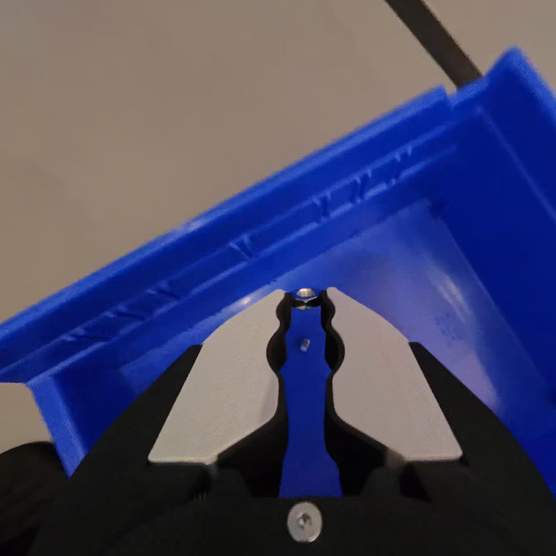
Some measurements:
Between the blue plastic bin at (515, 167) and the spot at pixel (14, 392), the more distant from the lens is the spot at pixel (14, 392).
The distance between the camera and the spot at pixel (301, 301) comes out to 13 centimeters.
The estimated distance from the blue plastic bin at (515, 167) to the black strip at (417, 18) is 19 centimeters.
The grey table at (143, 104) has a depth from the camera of 27 centimeters.
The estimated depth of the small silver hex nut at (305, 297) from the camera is 14 centimeters.
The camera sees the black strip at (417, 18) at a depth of 26 centimeters.
